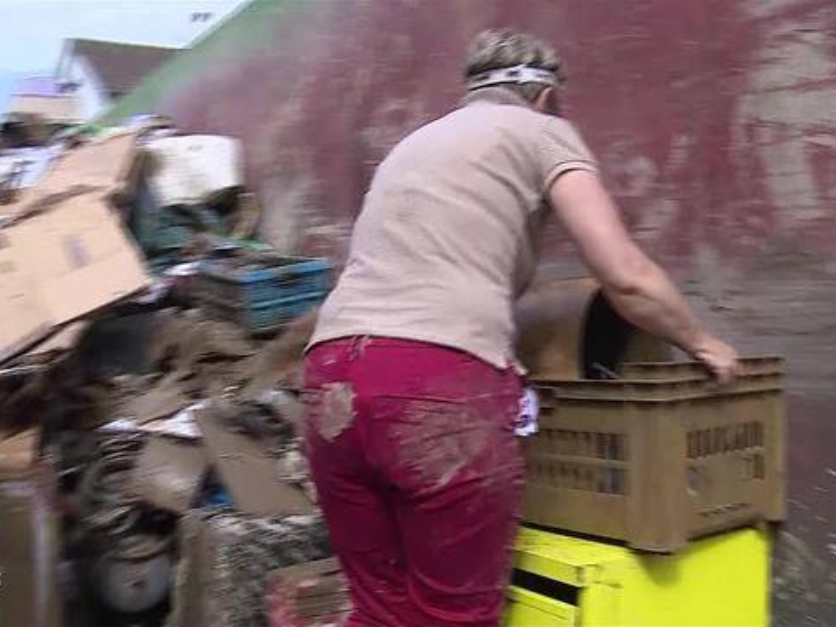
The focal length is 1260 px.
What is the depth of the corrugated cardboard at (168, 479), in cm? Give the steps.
Edges: (182, 439), (156, 508)
Actual span: about 22.8 cm
Apparent span = sqrt((182 - 156)^2 + (508 - 439)^2) = 74 px
Distance = focal length * actual span / apparent span = 1260 * 22.8 / 74 = 388.2 cm
